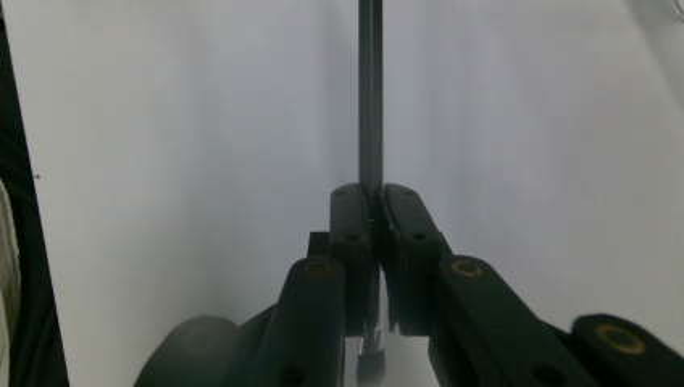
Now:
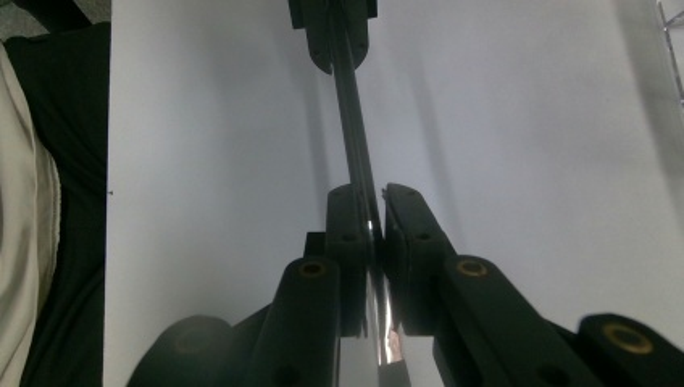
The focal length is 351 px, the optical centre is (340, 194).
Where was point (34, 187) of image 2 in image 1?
out of view
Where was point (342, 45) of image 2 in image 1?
moved
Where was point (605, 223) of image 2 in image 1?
[585, 93]
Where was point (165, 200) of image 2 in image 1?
[98, 171]
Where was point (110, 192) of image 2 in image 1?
[36, 176]
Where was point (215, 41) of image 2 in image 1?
out of view
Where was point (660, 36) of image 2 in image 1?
out of view
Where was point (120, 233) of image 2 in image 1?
[56, 216]
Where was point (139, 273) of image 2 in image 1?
[86, 254]
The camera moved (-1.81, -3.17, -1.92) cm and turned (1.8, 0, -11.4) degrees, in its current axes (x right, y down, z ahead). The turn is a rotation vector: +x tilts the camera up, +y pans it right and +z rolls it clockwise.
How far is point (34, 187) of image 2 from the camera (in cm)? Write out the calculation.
Same point in image 1: out of view, so can't triangulate
Estimated depth ≈ 25.5 cm
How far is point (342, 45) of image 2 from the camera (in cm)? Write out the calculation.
Same point in image 1: it moved, so can't triangulate
Estimated depth ≈ 12.0 cm
